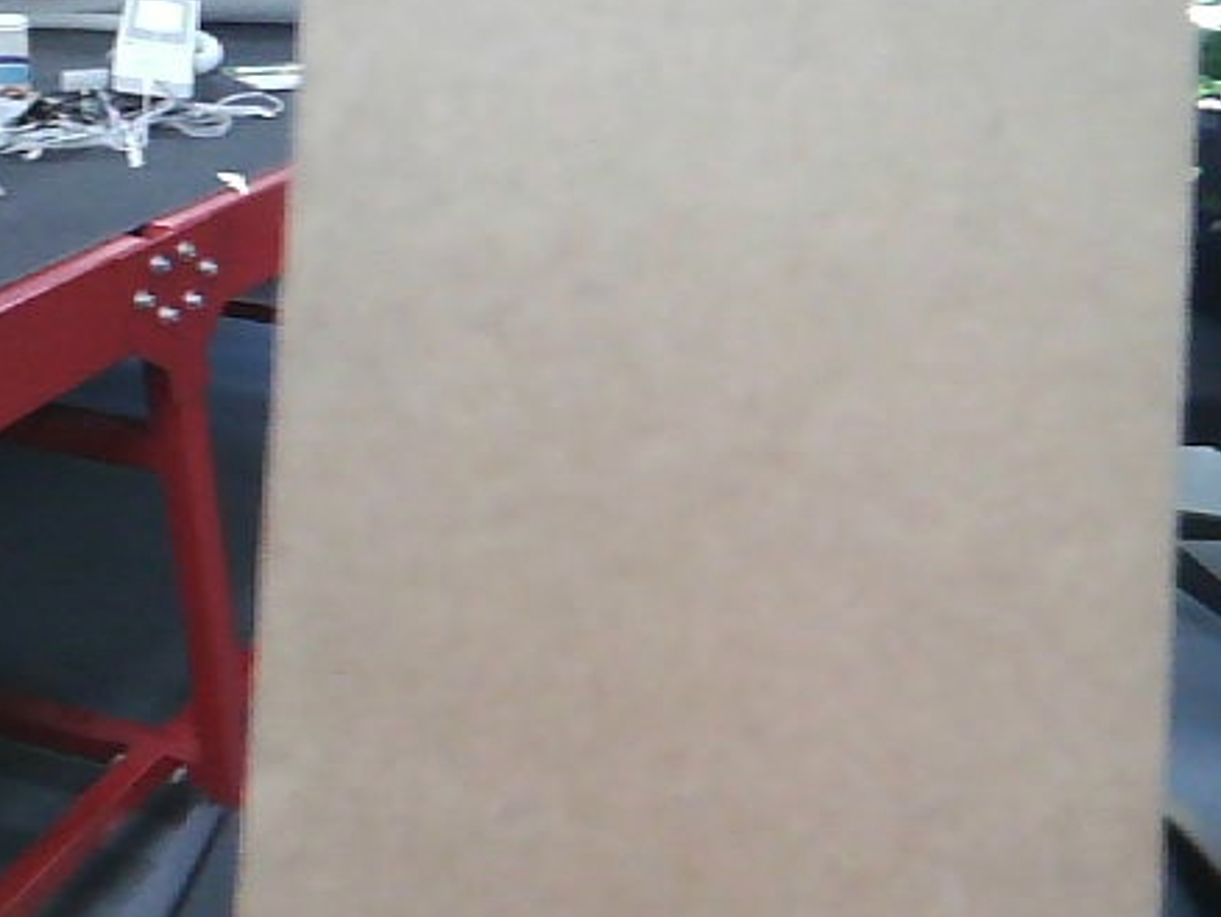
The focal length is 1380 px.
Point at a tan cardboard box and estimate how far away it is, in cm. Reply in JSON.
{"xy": [723, 564], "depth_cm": 7.6}
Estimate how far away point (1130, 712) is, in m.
0.076
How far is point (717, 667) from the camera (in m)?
0.076
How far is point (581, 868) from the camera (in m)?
0.076
